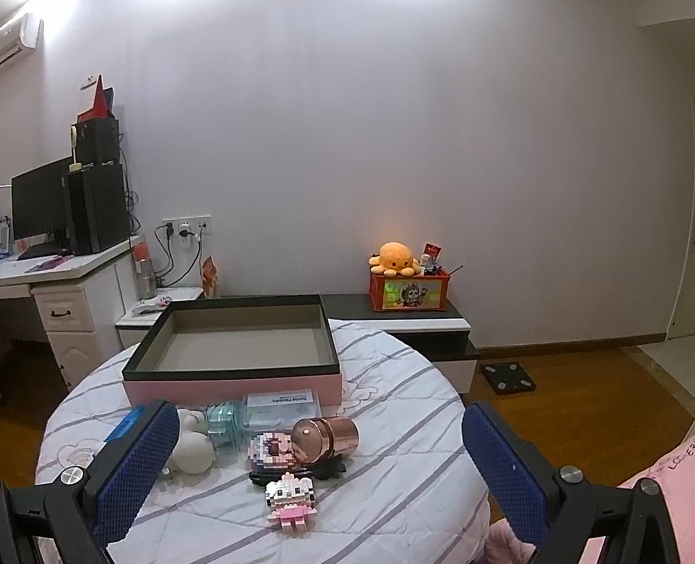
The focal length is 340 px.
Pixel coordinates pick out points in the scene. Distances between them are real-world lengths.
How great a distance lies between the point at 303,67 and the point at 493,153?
96.5cm

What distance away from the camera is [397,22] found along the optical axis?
123.0 cm

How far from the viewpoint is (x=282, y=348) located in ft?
1.73

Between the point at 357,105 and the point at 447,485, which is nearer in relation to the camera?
the point at 447,485

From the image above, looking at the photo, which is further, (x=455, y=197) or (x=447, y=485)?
(x=455, y=197)

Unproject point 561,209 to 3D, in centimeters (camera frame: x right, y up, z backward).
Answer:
(118.0, 41.9, -157.5)

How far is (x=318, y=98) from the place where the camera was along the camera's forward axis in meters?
1.33

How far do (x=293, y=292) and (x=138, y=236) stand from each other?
0.81m

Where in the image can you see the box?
[230,365]

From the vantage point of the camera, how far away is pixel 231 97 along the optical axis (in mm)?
1286

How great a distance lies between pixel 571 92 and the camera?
1.36 meters

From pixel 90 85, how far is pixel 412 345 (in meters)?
1.78

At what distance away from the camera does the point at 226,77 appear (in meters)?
1.25

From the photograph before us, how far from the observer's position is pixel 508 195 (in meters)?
1.53

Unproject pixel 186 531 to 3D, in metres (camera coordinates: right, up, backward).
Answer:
(-0.136, -0.217, -0.211)

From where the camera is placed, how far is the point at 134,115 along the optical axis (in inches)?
48.82

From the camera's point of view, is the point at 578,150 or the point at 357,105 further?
the point at 578,150

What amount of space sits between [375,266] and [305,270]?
346mm
